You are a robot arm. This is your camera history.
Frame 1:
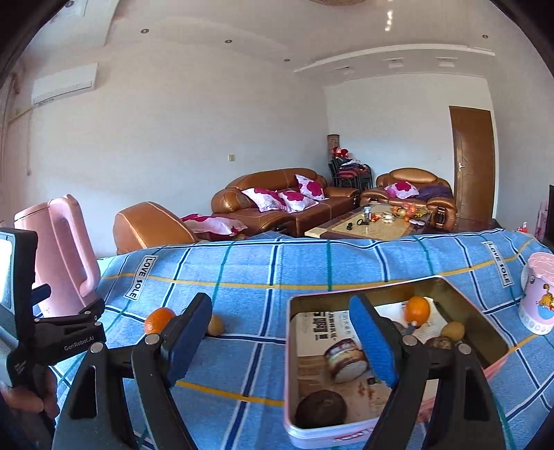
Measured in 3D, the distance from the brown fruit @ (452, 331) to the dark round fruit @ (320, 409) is 159 mm.
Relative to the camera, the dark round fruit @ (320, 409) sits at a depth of 115 mm.
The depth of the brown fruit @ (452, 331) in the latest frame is 152 mm.
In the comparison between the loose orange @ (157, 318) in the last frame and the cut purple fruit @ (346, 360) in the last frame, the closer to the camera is the cut purple fruit.
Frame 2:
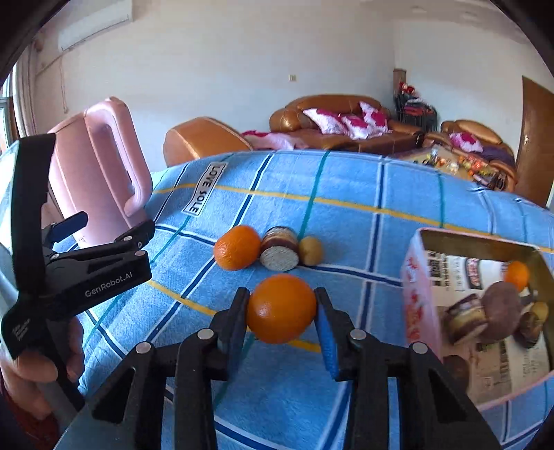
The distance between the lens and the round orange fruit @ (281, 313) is 97 mm.
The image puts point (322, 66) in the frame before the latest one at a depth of 2870 mm.
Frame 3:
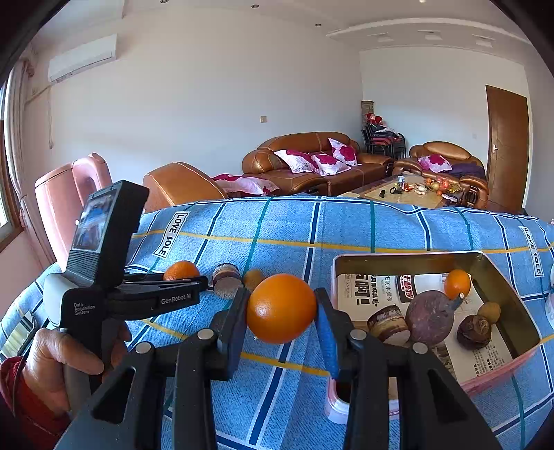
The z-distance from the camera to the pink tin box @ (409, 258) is 199 mm.
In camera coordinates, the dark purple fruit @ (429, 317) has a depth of 128 mm.
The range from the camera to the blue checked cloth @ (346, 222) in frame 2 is 220 mm.
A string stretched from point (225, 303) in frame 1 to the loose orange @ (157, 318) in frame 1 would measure 95 mm.
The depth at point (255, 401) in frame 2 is 108 mm.
